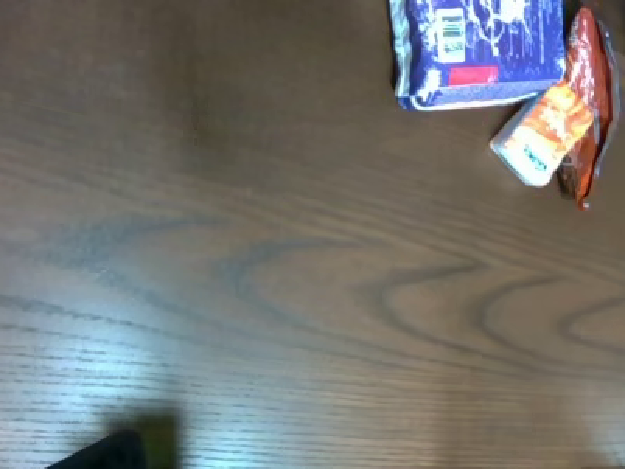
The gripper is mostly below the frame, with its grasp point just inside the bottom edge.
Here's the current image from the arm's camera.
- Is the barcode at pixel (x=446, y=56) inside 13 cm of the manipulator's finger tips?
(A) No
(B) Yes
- A
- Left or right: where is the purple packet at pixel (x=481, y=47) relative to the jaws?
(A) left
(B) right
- B
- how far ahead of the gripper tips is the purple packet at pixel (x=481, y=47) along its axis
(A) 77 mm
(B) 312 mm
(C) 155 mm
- B
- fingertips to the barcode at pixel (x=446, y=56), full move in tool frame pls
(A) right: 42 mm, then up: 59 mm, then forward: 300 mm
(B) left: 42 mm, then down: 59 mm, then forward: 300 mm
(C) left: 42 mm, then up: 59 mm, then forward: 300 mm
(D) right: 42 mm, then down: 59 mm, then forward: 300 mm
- A
